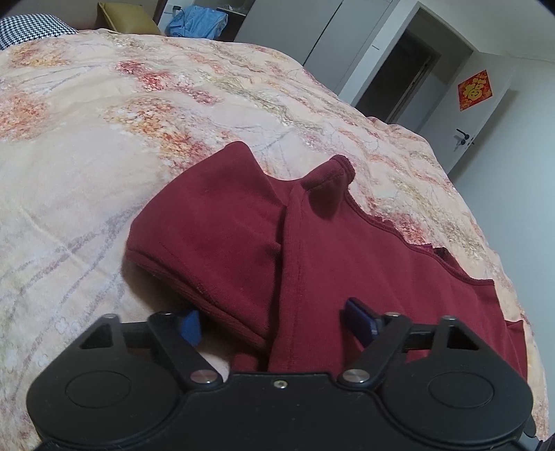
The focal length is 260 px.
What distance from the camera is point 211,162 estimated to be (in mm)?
195

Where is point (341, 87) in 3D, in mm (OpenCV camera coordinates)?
(667, -1653, 2471)

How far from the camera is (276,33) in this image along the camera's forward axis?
2.167m

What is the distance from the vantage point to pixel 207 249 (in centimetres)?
14.2

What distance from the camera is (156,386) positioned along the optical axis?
52mm

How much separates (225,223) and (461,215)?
0.796m

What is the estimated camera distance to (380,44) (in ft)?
6.811

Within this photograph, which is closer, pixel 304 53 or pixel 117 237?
pixel 117 237

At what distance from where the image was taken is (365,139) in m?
0.778

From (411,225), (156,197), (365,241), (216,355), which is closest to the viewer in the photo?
(216,355)

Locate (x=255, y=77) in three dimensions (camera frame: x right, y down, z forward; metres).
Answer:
(-0.087, -0.565, 0.787)

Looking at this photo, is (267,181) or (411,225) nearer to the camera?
(267,181)

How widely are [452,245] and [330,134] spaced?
387 millimetres

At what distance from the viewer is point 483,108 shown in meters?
1.614

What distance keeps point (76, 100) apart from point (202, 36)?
2.418 metres

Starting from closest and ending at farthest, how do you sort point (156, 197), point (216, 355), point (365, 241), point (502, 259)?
1. point (216, 355)
2. point (156, 197)
3. point (365, 241)
4. point (502, 259)

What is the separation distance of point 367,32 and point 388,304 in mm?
3016

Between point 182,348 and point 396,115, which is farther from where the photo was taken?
point 396,115

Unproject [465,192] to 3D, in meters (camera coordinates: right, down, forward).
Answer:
(1.831, -0.456, 2.070)

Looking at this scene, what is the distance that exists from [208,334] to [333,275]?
93 millimetres

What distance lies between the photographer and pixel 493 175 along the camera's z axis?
173.7 cm

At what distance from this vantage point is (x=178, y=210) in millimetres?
146

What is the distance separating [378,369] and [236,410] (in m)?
0.040
